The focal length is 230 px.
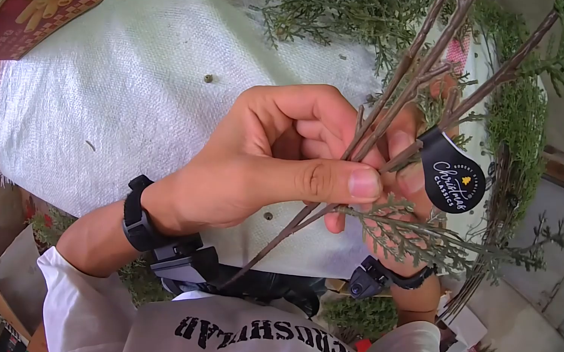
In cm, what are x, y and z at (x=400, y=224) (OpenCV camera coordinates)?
(5.2, 2.2, 9.1)

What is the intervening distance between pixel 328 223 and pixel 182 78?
16.3 cm

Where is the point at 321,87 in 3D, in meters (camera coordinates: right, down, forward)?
(0.021, -0.046, 0.114)

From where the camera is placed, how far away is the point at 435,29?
0.632ft

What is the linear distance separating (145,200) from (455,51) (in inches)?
14.28

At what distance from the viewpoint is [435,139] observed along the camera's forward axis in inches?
2.69

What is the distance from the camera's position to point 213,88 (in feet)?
0.597

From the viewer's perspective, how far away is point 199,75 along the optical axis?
0.176m

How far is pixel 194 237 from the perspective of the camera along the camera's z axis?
0.636 feet

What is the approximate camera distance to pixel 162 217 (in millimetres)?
149

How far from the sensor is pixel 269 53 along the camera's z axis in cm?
17.7

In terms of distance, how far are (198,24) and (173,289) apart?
43.5 cm

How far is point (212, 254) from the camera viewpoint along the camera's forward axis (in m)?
0.189

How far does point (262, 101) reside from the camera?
0.123m

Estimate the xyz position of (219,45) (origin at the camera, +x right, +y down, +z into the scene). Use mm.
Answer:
(-50, -104, 159)
